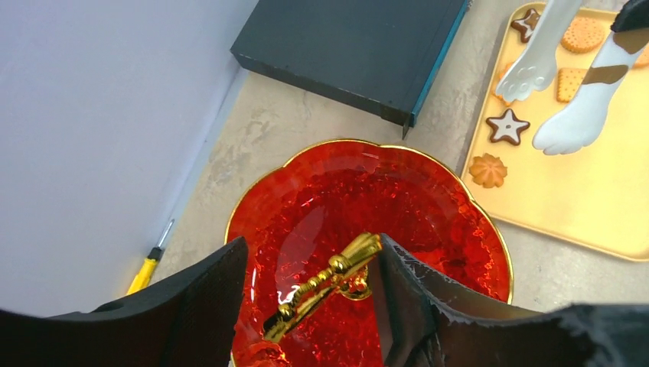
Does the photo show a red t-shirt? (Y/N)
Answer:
N
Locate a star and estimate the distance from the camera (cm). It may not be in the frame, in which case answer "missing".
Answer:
(509, 126), 41.0 cm
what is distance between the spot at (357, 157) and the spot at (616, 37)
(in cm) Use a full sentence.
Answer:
A string stretched from the spot at (357, 157) to the spot at (616, 37) would measure 15.2 cm.
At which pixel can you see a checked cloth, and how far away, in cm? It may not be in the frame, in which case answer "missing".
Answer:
missing
